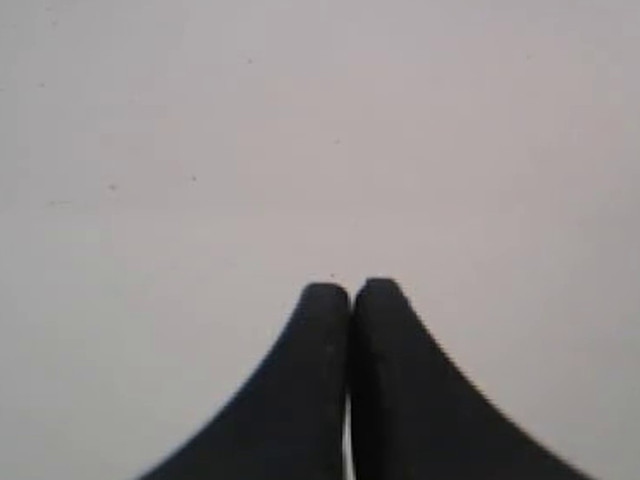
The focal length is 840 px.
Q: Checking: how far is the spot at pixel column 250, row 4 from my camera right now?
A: 63.7 centimetres.
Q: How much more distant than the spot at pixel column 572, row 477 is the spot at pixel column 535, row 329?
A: 29.8 centimetres.
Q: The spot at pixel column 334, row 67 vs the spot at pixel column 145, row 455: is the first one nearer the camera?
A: Nope.
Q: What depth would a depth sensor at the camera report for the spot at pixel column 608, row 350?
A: 35.9 centimetres.
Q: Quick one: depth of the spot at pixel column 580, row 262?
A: 40.1 centimetres.
